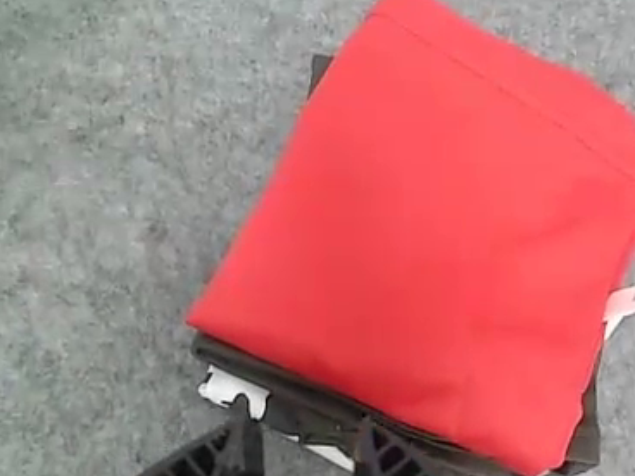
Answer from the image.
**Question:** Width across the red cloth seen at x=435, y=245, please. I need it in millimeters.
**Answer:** about 134 millimeters

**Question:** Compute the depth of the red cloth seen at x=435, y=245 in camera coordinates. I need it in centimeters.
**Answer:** about 29.0 centimeters

